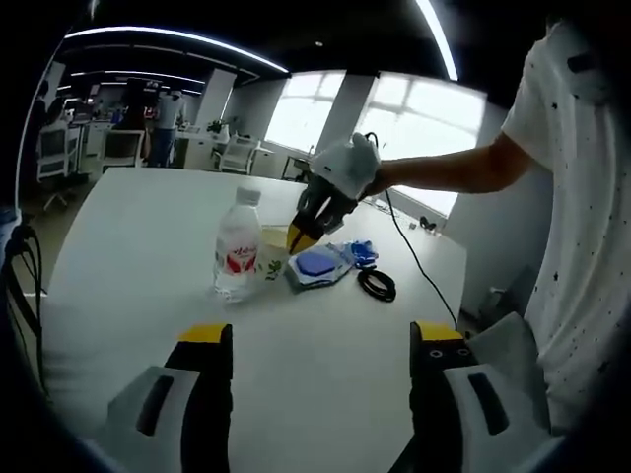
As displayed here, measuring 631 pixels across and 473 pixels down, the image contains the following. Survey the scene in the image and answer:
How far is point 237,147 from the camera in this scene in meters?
2.716

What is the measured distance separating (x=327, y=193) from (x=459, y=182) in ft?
0.694

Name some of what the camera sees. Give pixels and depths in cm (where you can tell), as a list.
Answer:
- white table (138, 246)
- cream paper cup (274, 251): 31.0 cm
- black cable coil (378, 284)
- clear water bottle (237, 259)
- blue pouch (318, 264): 46.9 cm

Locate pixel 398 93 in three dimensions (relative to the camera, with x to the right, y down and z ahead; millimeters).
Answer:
(1149, -2101, 2401)

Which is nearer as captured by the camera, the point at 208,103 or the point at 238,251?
the point at 238,251

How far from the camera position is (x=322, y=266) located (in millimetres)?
470

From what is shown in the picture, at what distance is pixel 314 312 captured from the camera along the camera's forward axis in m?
0.335

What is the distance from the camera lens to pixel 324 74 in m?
3.235

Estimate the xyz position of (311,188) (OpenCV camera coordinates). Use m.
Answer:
(-0.016, -0.068, 0.302)

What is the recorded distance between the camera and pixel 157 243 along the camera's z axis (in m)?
0.316

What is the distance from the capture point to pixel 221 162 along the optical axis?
260.6cm

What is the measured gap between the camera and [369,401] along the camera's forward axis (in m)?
0.199

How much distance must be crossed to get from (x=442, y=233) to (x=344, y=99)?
262.1 centimetres

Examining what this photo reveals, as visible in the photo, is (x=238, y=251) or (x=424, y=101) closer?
(x=238, y=251)

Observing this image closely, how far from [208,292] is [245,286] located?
0.065 metres

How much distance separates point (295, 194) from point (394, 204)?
6.144 feet

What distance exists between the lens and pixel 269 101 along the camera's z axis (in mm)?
4247

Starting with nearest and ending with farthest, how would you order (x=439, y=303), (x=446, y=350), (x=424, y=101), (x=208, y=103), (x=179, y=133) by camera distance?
(x=446, y=350)
(x=439, y=303)
(x=424, y=101)
(x=179, y=133)
(x=208, y=103)
